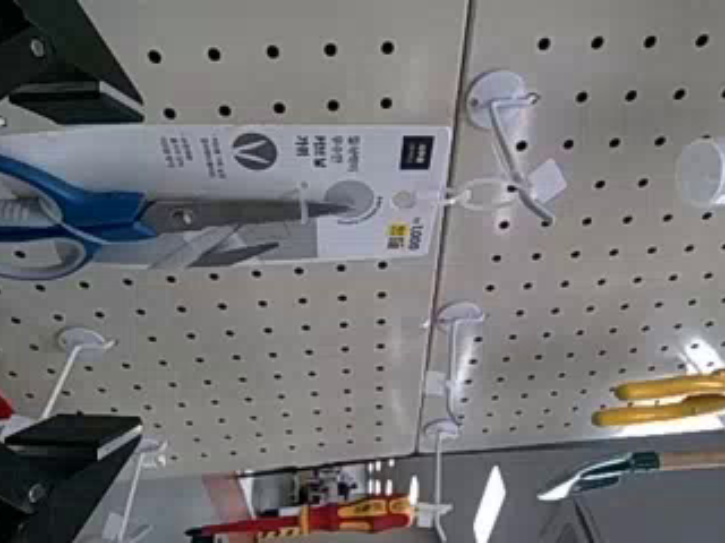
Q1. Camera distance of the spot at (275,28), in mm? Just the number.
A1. 237

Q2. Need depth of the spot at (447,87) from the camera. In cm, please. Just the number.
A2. 26.3

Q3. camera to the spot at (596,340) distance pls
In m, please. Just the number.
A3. 0.420

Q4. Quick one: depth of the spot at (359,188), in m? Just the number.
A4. 0.205

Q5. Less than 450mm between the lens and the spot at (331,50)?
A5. yes

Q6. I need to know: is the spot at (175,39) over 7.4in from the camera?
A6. yes

